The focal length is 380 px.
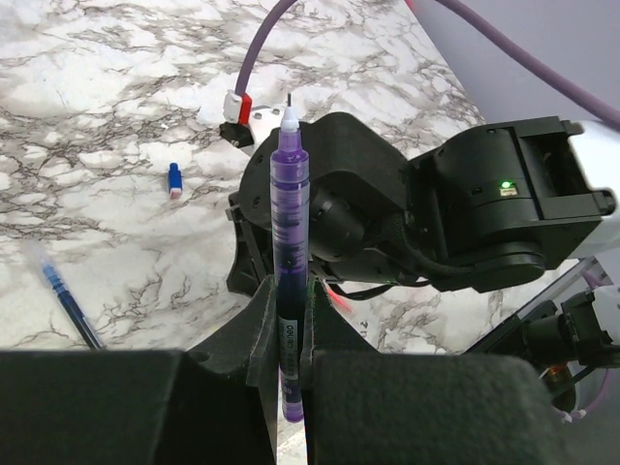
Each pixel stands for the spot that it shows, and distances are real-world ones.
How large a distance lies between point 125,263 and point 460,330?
1.372 feet

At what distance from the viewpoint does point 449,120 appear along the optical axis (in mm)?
724

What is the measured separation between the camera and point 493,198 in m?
0.186

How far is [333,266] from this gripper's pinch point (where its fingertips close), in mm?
99

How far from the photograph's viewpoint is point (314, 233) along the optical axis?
0.190 meters

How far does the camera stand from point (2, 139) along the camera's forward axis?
0.357 metres

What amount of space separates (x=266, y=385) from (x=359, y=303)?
39.1 centimetres

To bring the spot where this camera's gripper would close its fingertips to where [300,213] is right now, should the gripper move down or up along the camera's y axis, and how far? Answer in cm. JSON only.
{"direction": "up", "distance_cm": 2.5}

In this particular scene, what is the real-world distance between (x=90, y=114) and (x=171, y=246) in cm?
17.3

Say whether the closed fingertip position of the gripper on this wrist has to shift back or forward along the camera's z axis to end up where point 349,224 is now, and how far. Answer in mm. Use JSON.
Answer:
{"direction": "forward", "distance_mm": 43}

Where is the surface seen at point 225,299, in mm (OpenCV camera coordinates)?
(-90, 64, 387)

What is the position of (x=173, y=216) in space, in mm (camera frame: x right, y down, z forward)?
(-147, -22, 400)

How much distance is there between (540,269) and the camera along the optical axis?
0.185m

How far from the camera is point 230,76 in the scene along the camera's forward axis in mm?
521

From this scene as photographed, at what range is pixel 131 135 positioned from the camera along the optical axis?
41.7 cm

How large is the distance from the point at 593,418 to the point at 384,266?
551mm

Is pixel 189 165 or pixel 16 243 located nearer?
pixel 16 243

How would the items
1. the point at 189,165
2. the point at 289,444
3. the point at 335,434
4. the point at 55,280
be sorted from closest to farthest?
the point at 335,434 < the point at 55,280 < the point at 289,444 < the point at 189,165

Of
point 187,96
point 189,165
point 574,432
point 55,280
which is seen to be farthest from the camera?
point 574,432

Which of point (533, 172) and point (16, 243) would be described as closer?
point (533, 172)

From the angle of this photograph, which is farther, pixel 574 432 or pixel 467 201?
pixel 574 432

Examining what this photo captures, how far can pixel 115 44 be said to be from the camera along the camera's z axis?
45.9 centimetres

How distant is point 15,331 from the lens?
0.985 ft

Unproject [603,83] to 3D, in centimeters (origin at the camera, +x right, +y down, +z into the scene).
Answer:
(49.7, -26.3, 64.4)

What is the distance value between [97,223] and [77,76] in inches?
7.26

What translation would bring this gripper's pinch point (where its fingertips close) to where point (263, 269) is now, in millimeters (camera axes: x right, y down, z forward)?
(-31, 6, 140)

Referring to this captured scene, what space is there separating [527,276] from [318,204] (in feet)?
0.372
